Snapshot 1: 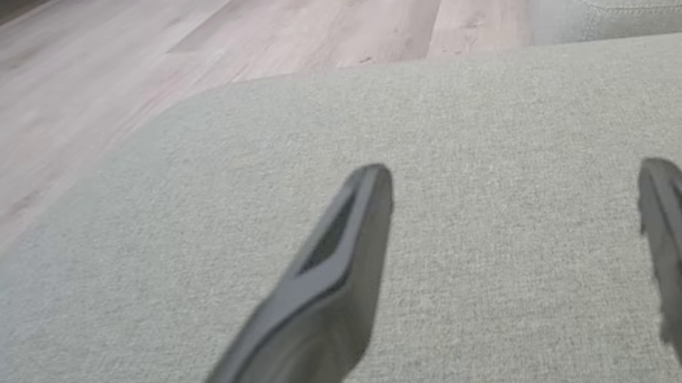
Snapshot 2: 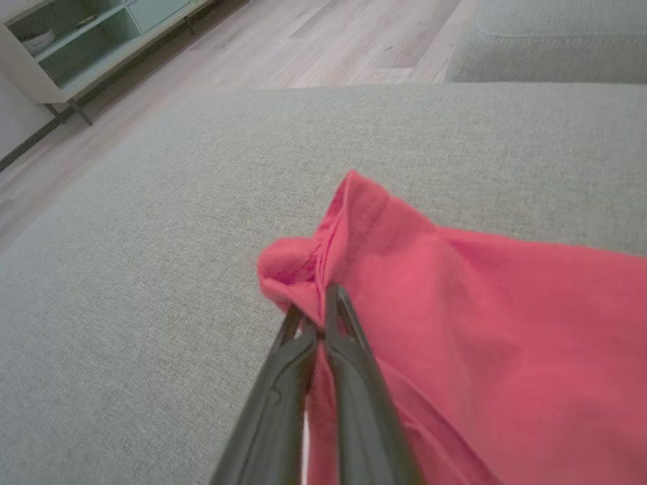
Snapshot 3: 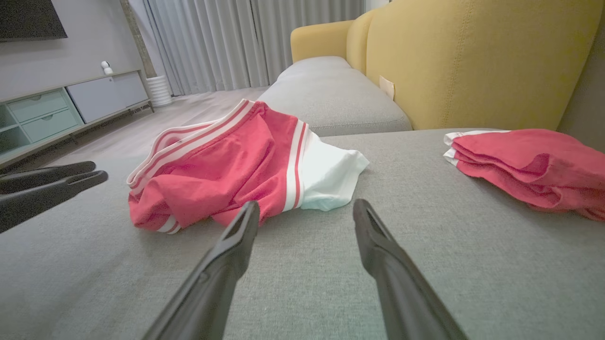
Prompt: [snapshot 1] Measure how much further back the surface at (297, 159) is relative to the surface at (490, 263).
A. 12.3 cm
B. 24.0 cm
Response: A.

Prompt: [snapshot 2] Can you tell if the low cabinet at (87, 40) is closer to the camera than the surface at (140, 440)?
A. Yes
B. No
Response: B.

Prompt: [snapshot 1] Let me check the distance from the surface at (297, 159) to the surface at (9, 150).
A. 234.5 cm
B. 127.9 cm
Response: B.

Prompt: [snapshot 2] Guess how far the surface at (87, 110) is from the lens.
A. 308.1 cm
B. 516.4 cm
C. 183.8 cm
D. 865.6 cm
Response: C.

